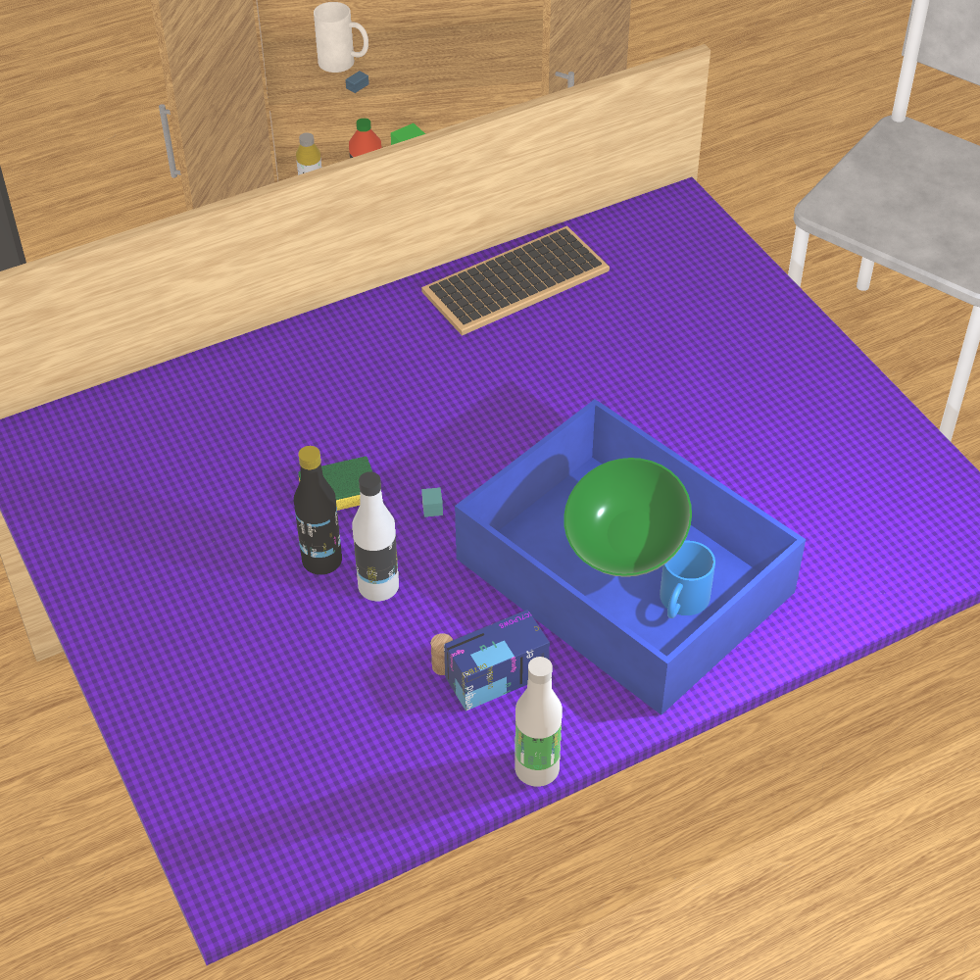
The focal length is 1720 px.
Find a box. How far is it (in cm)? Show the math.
Pixel: (494, 659)
Edges: (447, 680), (546, 638)
Size in pixels = √((546 - 447)² + (680 - 638)²) = 108 px
Physical size ≈ 15.0 cm
Depth = focal length · physical size / size in pixels = 1720 · 15.0 / 108 = 238.9 cm
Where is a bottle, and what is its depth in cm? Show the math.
Pixel: (538, 727)
Edges: (515, 721), (560, 722)
Size in pixels = √((560 - 515)² + (722 - 721)²) = 45 px
Physical size ≈ 5.8 cm
Depth = focal length · physical size / size in pixels = 1720 · 5.8 / 45 = 221.7 cm
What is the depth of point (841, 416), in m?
2.753
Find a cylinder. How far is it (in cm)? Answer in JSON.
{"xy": [439, 653], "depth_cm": 238.1}
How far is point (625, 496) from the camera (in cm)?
250.8
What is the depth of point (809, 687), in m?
3.150
